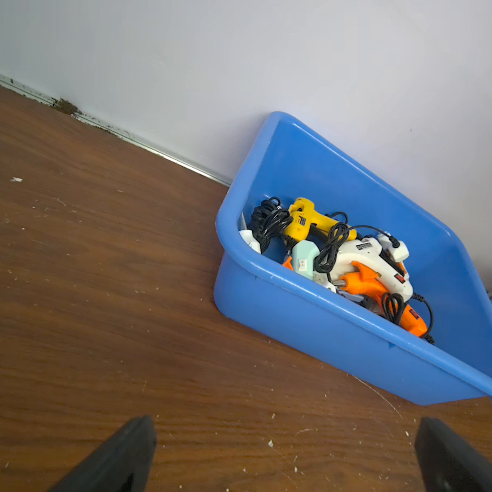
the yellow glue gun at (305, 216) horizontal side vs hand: right
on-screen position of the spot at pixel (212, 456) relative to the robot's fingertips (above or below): below
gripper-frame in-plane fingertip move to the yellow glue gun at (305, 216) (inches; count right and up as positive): (1.5, -1.4)
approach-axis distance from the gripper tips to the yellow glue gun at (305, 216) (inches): 13.0
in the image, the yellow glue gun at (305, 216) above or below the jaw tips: above
